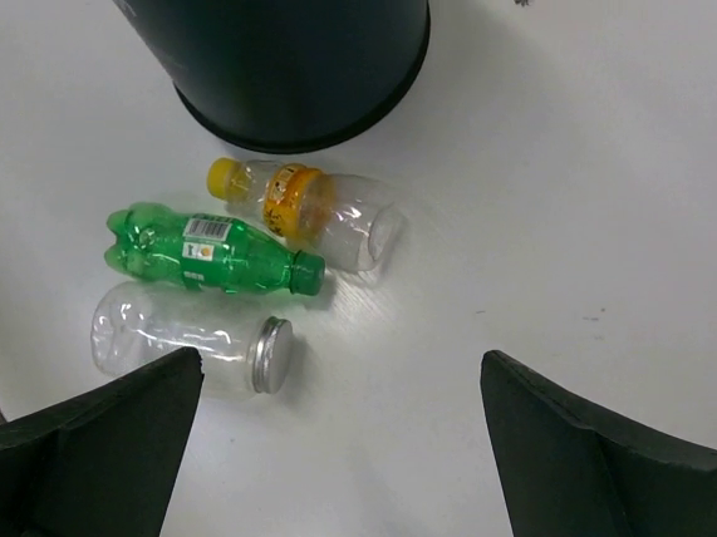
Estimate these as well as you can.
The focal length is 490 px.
the green bottle at (200, 250) tip-to-tip length: 15.5 centimeters
object width the green cap at (309, 266): 2.3 centimeters
the green bottle at (200, 250) breadth: 4.9 centimeters
